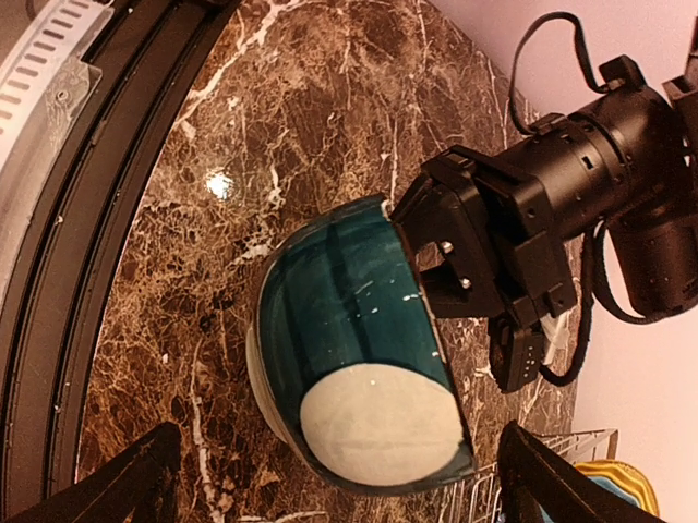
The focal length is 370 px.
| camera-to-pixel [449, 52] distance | 0.43 m |
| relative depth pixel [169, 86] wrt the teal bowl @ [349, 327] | 0.13 m |
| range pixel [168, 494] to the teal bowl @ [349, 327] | 0.07 m |
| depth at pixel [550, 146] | 0.15 m |
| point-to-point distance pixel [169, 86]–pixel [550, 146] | 0.23 m |
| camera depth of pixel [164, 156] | 0.21 m |
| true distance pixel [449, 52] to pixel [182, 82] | 0.37 m |
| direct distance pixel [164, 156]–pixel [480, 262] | 0.19 m |
